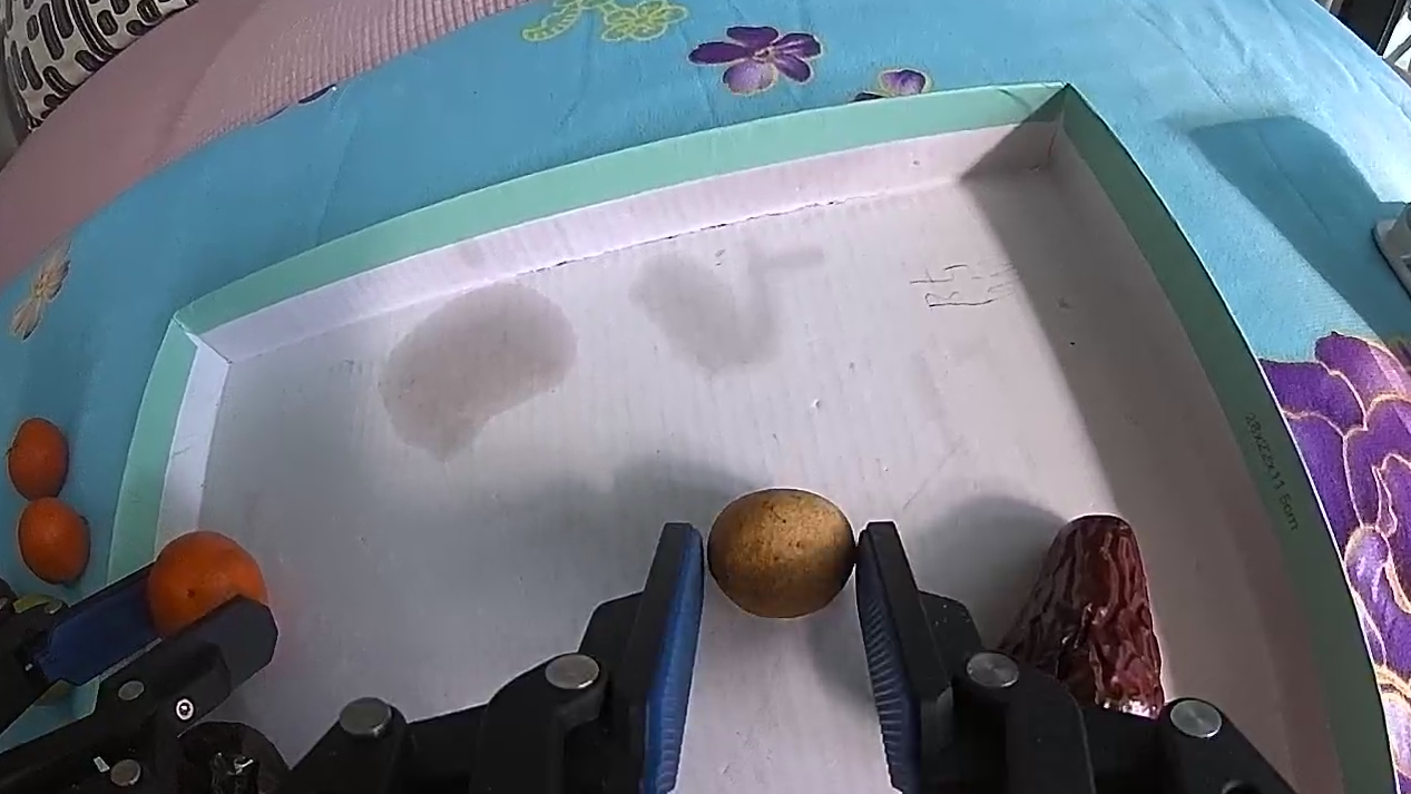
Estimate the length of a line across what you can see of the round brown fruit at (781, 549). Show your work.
Actual size ≈ 2.4 cm
Edge pixels: (781, 488), (781, 617)
Size in pixels = 617 − 488 = 129 px
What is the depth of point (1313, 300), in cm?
14.9
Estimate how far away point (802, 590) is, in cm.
11.5
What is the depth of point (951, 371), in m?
0.15
